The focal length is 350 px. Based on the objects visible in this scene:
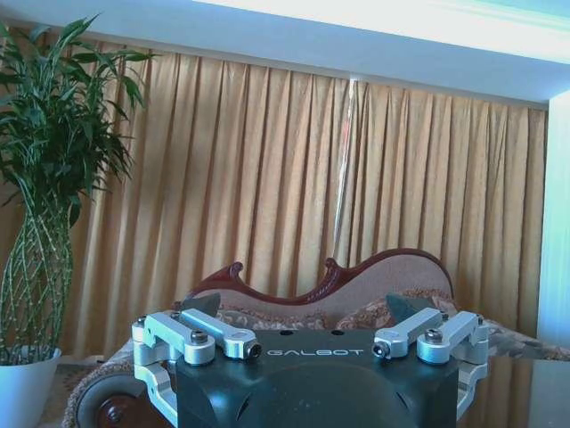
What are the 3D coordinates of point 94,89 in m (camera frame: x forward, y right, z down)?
(1.956, -1.072, -0.722)

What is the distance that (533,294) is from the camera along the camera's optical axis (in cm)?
283.4

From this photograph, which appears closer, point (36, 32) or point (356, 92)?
point (36, 32)

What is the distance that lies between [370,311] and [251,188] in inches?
49.64

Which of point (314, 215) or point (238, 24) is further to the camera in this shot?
point (314, 215)

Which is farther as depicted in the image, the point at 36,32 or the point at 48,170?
the point at 48,170

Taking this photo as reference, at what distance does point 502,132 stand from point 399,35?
1.58 m

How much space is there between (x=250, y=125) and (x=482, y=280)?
2238 mm

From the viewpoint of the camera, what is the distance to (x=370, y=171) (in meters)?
2.79

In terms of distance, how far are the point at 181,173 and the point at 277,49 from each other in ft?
3.61

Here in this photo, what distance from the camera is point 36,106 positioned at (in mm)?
1729

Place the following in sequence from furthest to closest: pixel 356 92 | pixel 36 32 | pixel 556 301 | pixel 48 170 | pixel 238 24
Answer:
pixel 356 92 > pixel 556 301 > pixel 238 24 > pixel 48 170 > pixel 36 32

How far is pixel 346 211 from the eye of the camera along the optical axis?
2.72m

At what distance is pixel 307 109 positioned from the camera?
8.941 ft

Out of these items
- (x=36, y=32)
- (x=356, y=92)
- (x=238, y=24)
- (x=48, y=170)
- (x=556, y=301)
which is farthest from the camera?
(x=356, y=92)

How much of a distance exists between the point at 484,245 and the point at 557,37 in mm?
1523

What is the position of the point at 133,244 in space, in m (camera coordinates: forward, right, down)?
(2.543, -1.109, 0.190)

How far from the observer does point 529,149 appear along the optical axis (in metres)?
2.93

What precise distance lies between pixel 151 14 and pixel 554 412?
2.44 m

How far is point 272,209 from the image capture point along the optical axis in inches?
104.34

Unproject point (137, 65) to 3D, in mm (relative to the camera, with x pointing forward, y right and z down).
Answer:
(2584, -1098, -1132)

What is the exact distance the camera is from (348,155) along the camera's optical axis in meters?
2.74

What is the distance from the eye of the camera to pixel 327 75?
8.944ft
